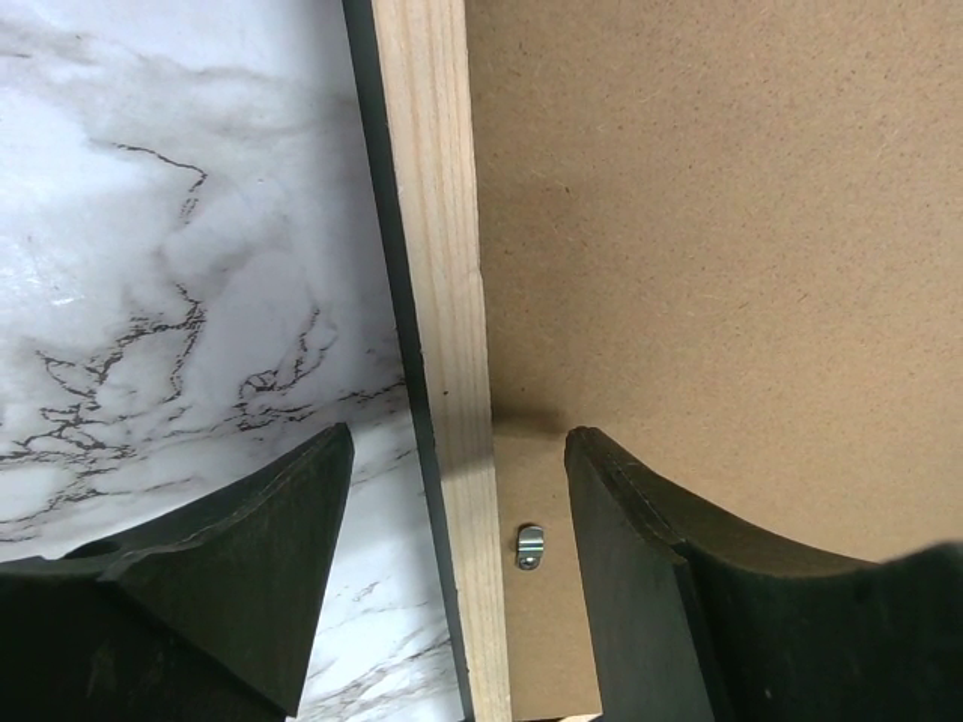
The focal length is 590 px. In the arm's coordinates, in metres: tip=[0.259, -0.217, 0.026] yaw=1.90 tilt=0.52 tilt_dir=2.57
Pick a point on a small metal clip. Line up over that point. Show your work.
Small metal clip: pixel (530, 534)
Spot straight below the gripper: (460, 442)
Offset right in the image ≈ 0.022 m
Offset up in the image ≈ -0.044 m
Image right, in the arm's axes = (cos(yaw), sin(yaw)) = (cos(1.90), sin(1.90)) = (-0.323, 0.946)
Image up, in the arm's axes = (-sin(yaw), cos(yaw)) = (-0.946, -0.323)
Move = offset right × image right + offset up × image up = 0.022 × (-0.323, 0.946) + (-0.044) × (-0.946, -0.323) = (0.035, 0.035) m
Goal = tip + move = (0.259, -0.217) + (0.035, 0.035) = (0.294, -0.182) m
Distance to move = √(0.035² + 0.035²) = 0.049 m
Lined up before moving (within 0.02 m)? 0.049 ≥ 0.02, so no
